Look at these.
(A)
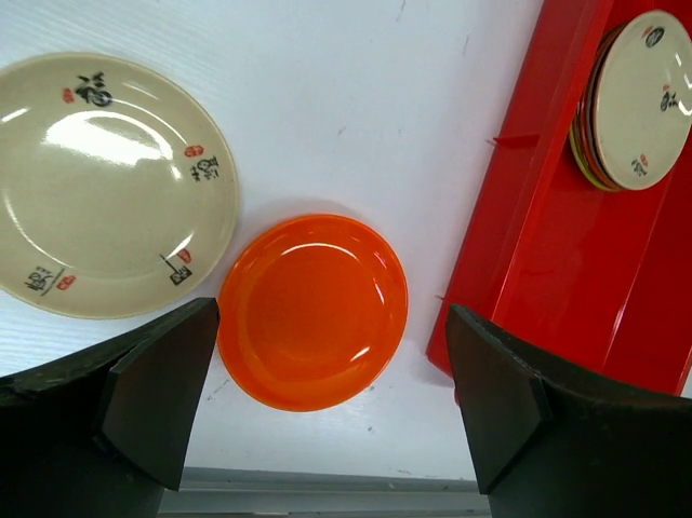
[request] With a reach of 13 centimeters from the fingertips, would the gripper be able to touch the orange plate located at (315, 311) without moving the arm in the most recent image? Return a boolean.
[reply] false
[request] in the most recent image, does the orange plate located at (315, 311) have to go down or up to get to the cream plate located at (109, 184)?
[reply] up
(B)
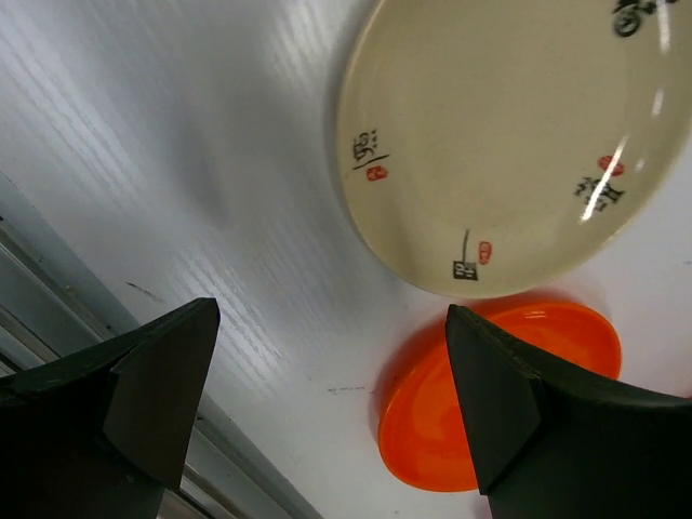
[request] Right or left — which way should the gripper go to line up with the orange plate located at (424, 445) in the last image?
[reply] right
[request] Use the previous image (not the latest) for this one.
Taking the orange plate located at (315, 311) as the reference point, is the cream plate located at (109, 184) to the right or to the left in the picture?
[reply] left
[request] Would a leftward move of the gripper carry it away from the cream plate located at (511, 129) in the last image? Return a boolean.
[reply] true
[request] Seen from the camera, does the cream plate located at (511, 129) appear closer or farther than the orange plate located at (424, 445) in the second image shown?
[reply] closer
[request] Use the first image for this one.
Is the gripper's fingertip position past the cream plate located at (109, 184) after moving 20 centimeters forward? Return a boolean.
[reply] true
